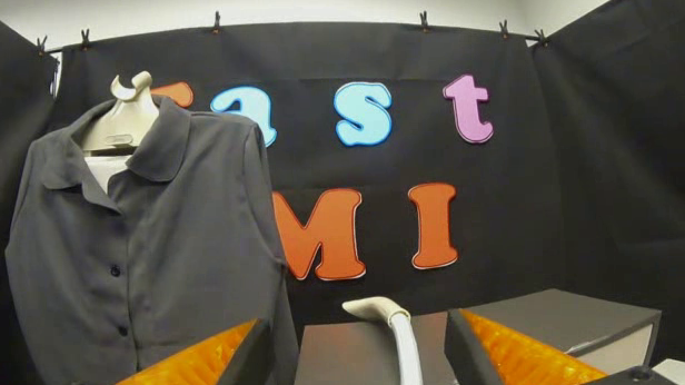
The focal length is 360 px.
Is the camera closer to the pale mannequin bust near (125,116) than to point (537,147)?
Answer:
yes
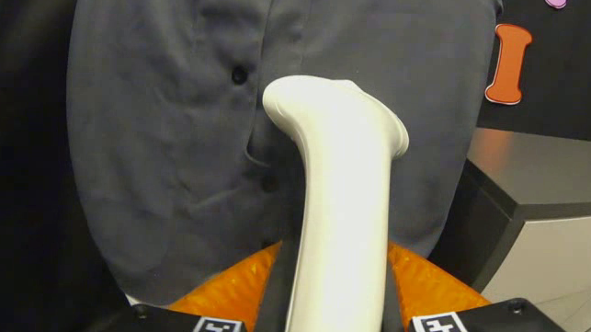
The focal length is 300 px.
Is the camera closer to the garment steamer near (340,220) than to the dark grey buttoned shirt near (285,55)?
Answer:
yes
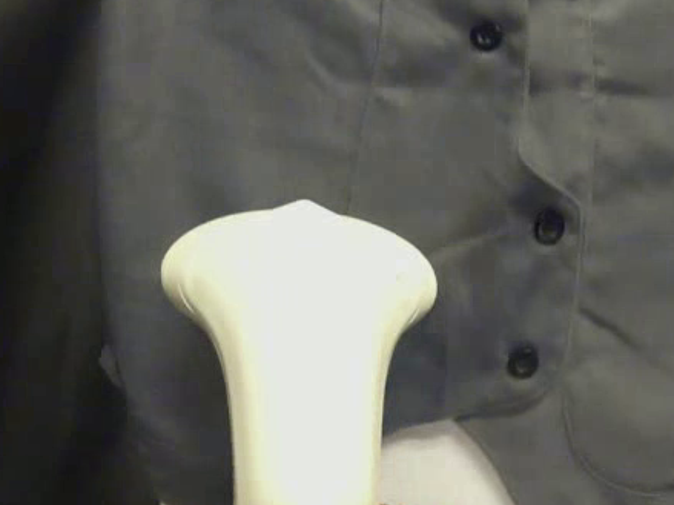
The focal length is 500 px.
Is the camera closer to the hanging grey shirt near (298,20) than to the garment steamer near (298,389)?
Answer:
no
